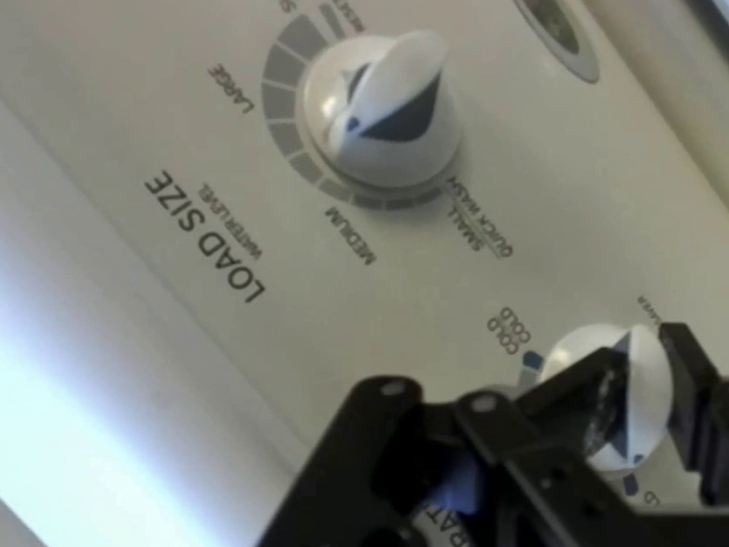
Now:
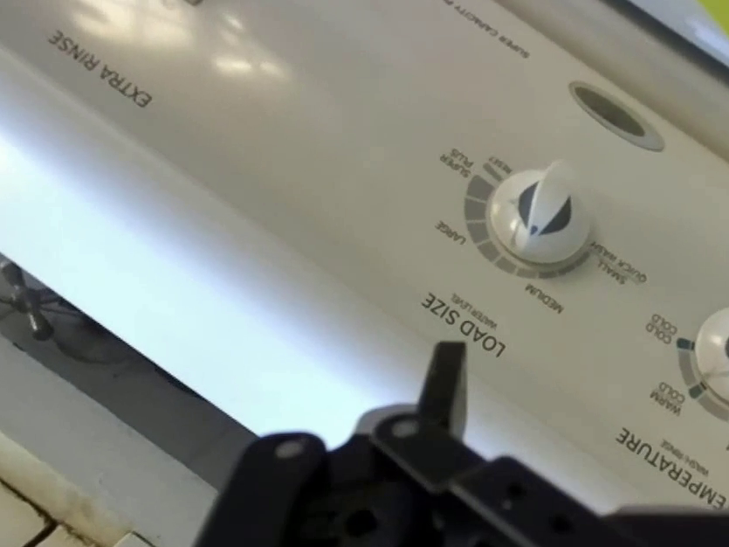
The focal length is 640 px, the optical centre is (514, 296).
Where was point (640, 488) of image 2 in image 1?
out of view
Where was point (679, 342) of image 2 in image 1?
[527, 357]
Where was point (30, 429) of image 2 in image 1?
out of view
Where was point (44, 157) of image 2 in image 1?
out of view
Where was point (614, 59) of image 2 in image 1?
out of view
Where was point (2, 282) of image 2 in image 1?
out of view
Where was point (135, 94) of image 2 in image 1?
out of view
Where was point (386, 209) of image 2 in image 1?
[132, 14]
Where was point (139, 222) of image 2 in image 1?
out of view
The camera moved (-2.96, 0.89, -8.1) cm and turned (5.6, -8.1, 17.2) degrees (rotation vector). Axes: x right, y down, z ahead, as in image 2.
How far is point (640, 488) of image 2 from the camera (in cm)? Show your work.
Same point in image 1: out of view, so can't triangulate
Depth ≈ 23.1 cm
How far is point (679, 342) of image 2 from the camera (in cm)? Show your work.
Same point in image 1: (527, 357)
Lens distortion: small
Without the rotation = (527, 357) rotated by (-5.6, 8.1, -17.2) degrees = (646, 401)
Parallax in y = 401 − 342 = 59 px
Pixels from centre = 401 − 296 = 105 px
Depth = (focal length × move down − pixels from centre × move ahead) ÷ parallax = (640 × 0.89 − 105 × (-8.1)) ÷ 59 = (569.6 − (-850.5)) ÷ 59 = 1420.1 ÷ 59 = 24.1 cm
